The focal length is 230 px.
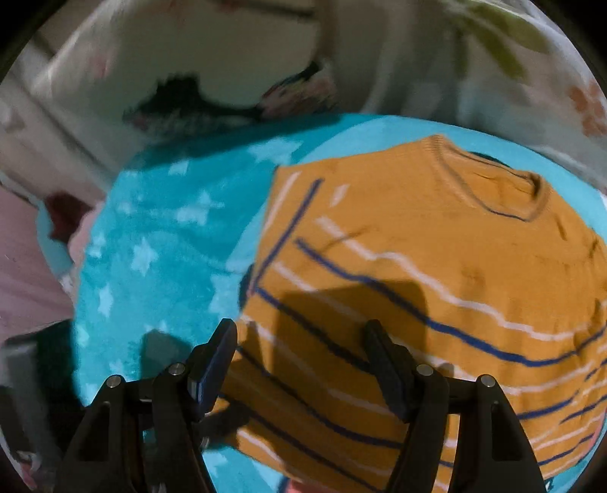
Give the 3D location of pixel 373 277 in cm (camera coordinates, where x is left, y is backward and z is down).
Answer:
(-4.7, -14.4, 1.1)

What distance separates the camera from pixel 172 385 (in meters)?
0.062

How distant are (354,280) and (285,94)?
7.34 inches

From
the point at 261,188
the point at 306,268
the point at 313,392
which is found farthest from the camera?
the point at 261,188

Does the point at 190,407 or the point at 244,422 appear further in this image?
the point at 244,422

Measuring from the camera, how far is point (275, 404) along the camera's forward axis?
0.149 meters

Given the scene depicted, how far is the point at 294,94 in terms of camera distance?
0.191 meters

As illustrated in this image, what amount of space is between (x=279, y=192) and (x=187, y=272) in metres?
0.126

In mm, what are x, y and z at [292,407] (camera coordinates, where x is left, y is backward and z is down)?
(5, -143, 106)

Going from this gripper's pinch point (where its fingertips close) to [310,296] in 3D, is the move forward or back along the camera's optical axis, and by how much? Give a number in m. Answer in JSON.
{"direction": "forward", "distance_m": 0.024}

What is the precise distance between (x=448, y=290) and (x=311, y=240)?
104 mm

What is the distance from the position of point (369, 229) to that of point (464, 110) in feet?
0.618

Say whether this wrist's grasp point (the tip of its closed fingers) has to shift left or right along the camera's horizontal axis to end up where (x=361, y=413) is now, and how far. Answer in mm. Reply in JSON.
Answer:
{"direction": "right", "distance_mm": 37}

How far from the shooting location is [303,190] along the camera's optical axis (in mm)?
192

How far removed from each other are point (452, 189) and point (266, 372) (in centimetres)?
21.3

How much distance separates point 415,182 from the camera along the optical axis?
176mm

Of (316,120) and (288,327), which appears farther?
(316,120)

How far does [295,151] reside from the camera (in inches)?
9.21

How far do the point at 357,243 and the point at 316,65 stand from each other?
17.7cm

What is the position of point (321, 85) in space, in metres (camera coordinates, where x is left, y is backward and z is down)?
(-0.022, -0.194, -0.185)

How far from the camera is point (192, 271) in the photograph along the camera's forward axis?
22.3 cm

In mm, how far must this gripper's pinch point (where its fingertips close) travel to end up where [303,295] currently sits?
30

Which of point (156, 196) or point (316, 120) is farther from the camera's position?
point (156, 196)

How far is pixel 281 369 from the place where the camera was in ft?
0.490

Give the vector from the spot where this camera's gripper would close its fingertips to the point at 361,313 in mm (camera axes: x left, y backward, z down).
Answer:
(-36, -8, -4)

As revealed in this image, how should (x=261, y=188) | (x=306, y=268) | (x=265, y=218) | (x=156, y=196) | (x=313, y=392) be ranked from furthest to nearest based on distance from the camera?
(x=156, y=196) > (x=261, y=188) > (x=265, y=218) > (x=306, y=268) > (x=313, y=392)

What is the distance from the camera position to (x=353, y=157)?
0.199m
